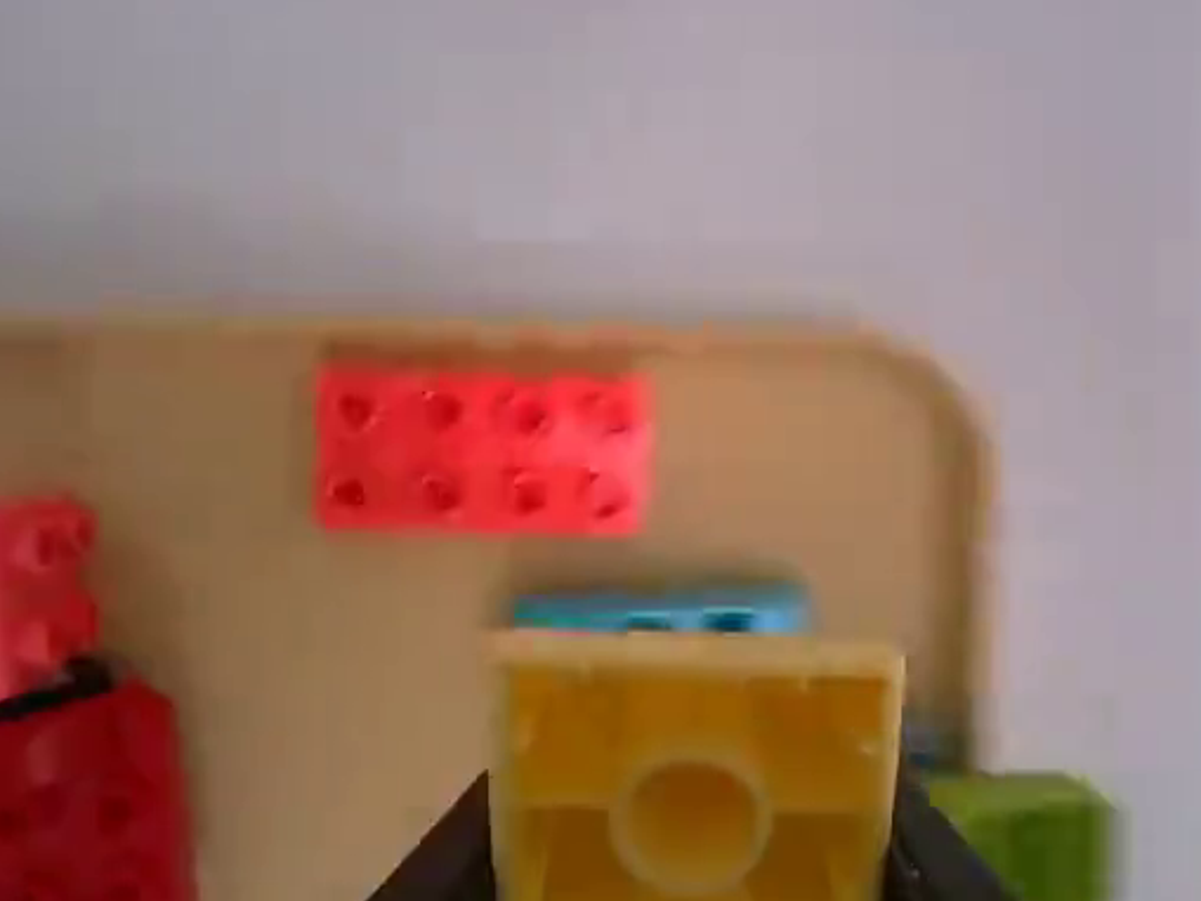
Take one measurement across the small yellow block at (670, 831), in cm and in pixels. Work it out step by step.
Physical size ≈ 3.3 cm
Opposite edges: (494, 831), (888, 831)
Size in the image = 888 - 494 = 394 px
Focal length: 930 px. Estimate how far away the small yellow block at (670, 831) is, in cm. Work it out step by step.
Distance from the camera = focal length * physical size / size in the image = 930 * 3.3 / 394 = 7.8 cm
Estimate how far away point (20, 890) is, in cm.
15.4
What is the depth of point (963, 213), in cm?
20.4
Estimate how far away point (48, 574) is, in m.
0.156
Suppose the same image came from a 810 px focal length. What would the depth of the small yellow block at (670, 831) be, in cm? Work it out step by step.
Distance from the camera = focal length * physical size / size in the image = 810 * 3.3 / 394 = 6.8 cm
